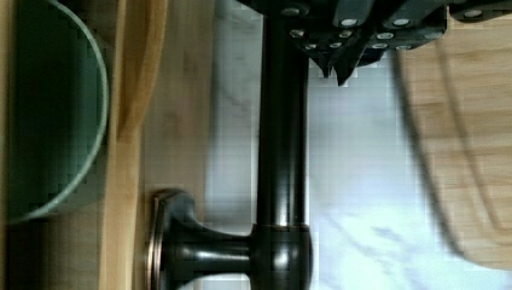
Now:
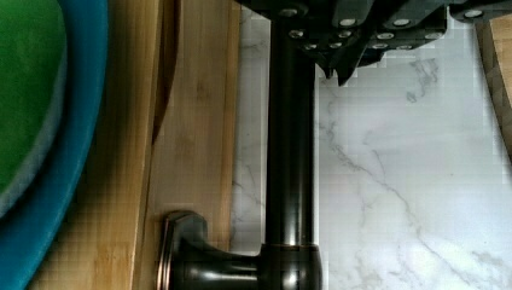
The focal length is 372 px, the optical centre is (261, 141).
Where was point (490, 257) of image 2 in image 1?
[391, 233]
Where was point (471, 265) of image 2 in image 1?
[371, 239]
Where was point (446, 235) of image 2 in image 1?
[350, 210]
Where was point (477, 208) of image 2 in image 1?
[380, 186]
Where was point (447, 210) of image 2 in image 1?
[352, 188]
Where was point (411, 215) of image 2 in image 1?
[319, 192]
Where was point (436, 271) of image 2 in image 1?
[339, 244]
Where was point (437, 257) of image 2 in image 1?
[341, 232]
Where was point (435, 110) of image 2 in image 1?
[348, 91]
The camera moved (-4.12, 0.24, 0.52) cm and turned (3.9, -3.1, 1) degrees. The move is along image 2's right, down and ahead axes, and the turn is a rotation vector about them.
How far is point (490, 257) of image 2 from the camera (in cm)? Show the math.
In image 1: (391, 233)
Lens distortion: small
With the camera's turn undone = (391, 233) rotated by (-3.9, 3.1, -1) degrees = (419, 260)
Parallax in x = 419 − 490 = -71 px
Pixels from centre = 419 − 261 = 158 px
Depth = (focal length × move right − pixels from centre × move ahead) ÷ parallax = (372 × (-4.12) − 158 × 0.52) ÷ (-71) = (-1532.64 − 82.16) ÷ (-71) = -1614.8 ÷ (-71) = 22.7 cm
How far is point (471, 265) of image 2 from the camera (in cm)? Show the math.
In image 1: (371, 239)
Lens distortion: small
With the camera's turn undone = (371, 239) rotated by (-3.9, 3.1, -1) degrees = (398, 266)
Parallax in x = 398 − 471 = -73 px
Pixels from centre = 398 − 261 = 137 px
Depth = (focal length × move right − pixels from centre × move ahead) ÷ parallax = (372 × (-4.12) − 137 × 0.52) ÷ (-73) = (-1532.64 − 71.24) ÷ (-73) = -1603.88 ÷ (-73) = 22.0 cm
